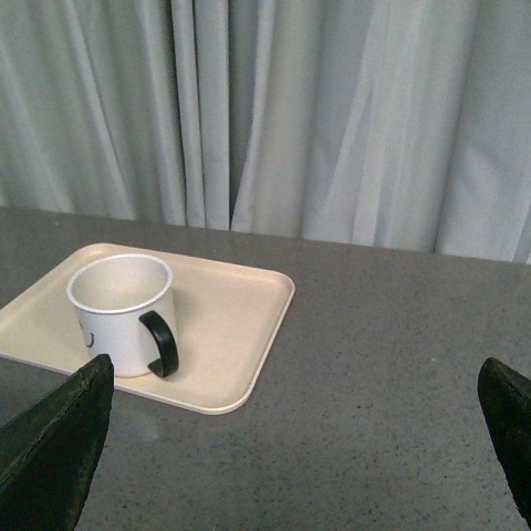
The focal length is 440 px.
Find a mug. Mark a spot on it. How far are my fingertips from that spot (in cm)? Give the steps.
Where the fingertips would meet: at (294, 369), depth ≈ 10.0 cm
Mug: at (121, 295), depth ≈ 45.8 cm
Forward = object depth - fingertip depth = 45.8 - 10.0 = 35.8 cm
Right of the fingertips ≈ -15.3 cm
Down from the fingertips ≈ 0.4 cm
Straight-line distance = √(forward² + right² + down²) = √(35.8² + (-15.3)² + 0.4²) = 38.9 cm
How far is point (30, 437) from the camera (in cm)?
7.1
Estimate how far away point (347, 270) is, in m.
0.580
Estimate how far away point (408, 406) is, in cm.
38.9
